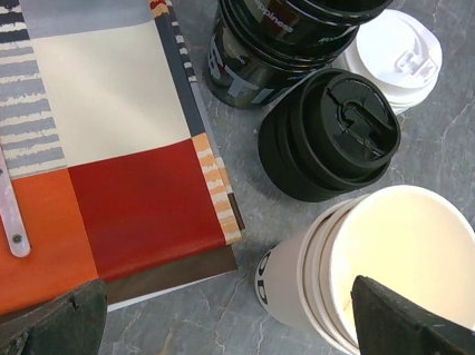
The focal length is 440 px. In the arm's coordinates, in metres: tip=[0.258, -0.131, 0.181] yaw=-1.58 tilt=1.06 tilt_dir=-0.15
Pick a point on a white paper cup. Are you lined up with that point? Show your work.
White paper cup: at (403, 237)
Where the gripper would land if it went straight down: (172, 297)
Gap right in the image: about 0.112 m
Gap up in the image: about 0.030 m
Image right, in the arm's axes = (cos(yaw), sin(yaw)) = (cos(-1.58), sin(-1.58)) = (-0.009, -1.000)
Image up, in the arm's axes = (-sin(yaw), cos(yaw)) = (1.000, -0.009)
Move = gap right * image right + gap up * image up = 0.112 * (-0.009, -1.000) + 0.030 * (1.000, -0.009) = (0.029, -0.112) m
Goal = tip + move = (0.258, -0.131) + (0.029, -0.112) = (0.287, -0.243) m
Distance to move = sqrt(0.029^2 + (-0.112)^2) = 0.116 m
Lined up (within 0.02 m)? 0.116 >= 0.02, so no
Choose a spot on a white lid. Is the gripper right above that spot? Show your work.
White lid: at (398, 50)
Where the gripper would land if it went straight down: (172, 297)
Gap right in the image: about 0.181 m
Gap up in the image: about 0.205 m
Image right, in the arm's axes = (cos(yaw), sin(yaw)) = (cos(-1.58), sin(-1.58)) = (-0.009, -1.000)
Image up, in the arm's axes = (-sin(yaw), cos(yaw)) = (1.000, -0.009)
Move = gap right * image right + gap up * image up = 0.181 * (-0.009, -1.000) + 0.205 * (1.000, -0.009) = (0.203, -0.183) m
Goal = tip + move = (0.258, -0.131) + (0.203, -0.183) = (0.461, -0.314) m
Distance to move = sqrt(0.203^2 + (-0.183)^2) = 0.273 m
Lined up (within 0.02 m)? 0.273 >= 0.02, so no
